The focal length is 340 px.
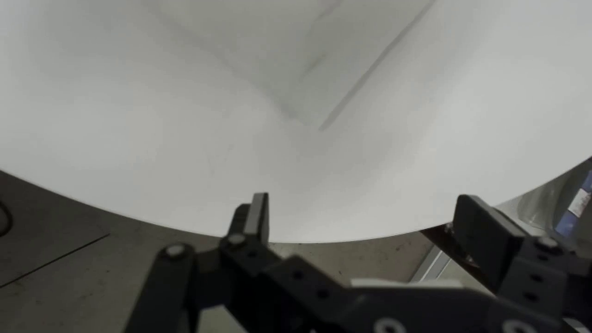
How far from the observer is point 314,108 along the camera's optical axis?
0.866 ft

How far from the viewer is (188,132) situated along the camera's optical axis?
0.249m

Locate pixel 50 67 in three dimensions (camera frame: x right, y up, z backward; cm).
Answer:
(-15.5, 6.3, -21.3)

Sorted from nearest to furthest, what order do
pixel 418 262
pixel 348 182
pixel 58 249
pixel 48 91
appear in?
pixel 48 91
pixel 348 182
pixel 58 249
pixel 418 262

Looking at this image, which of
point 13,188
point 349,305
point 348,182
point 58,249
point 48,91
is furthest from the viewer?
point 58,249

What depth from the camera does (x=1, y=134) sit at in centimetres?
22.0

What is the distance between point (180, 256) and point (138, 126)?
166 millimetres

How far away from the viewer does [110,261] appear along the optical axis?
1171mm

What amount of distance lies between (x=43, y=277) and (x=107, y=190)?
1175 millimetres

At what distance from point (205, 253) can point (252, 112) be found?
0.155m

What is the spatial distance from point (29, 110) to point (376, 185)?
26.6cm

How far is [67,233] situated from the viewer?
1.091 meters

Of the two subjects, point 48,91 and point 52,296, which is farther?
point 52,296

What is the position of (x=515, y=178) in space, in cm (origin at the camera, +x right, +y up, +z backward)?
(22.4, -1.1, -34.9)

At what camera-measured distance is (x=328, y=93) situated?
26.2cm

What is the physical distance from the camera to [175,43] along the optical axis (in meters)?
0.224

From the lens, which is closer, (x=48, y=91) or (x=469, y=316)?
(x=469, y=316)

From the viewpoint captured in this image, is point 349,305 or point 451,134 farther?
point 451,134

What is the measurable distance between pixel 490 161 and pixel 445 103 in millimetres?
87

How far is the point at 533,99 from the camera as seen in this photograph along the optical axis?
31.1cm

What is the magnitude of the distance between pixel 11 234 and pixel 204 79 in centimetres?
116.5

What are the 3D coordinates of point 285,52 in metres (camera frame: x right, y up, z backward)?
(-0.009, 0.083, -0.242)

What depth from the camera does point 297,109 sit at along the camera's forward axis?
0.262 metres
